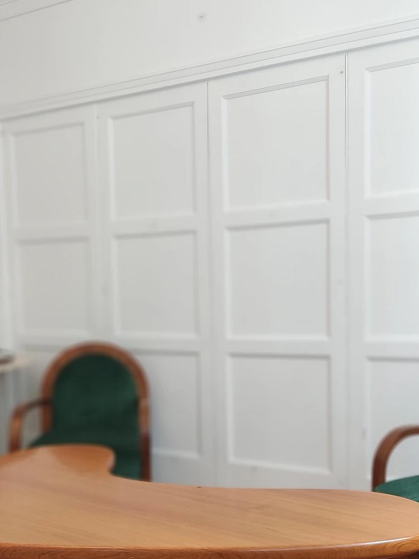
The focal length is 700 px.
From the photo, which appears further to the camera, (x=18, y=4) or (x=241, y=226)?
(x=18, y=4)

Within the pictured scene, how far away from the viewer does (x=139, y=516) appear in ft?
6.24

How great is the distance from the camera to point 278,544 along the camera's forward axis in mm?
1650

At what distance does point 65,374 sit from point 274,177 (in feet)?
4.96

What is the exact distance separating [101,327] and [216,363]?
2.51 ft

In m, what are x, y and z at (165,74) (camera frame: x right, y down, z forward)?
(-0.22, -1.03, 3.65)

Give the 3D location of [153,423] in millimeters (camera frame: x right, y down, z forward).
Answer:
(-304, 786, 3755)

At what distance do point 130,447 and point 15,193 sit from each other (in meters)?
1.77

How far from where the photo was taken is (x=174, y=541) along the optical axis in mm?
1691

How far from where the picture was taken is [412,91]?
308 cm

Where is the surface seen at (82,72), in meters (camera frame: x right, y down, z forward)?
(-0.70, -1.13, 3.94)

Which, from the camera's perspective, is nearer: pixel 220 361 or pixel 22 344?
pixel 220 361

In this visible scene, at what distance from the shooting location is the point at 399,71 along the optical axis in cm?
311

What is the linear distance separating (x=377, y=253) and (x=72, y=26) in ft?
6.98

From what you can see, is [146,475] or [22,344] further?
[22,344]

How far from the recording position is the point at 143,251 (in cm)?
379

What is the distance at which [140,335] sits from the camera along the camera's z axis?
3.79 meters

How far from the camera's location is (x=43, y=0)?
4.06 metres

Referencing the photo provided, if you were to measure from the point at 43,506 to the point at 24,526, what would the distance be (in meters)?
0.18

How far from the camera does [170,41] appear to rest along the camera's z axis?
365 centimetres

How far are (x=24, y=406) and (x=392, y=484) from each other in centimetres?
193
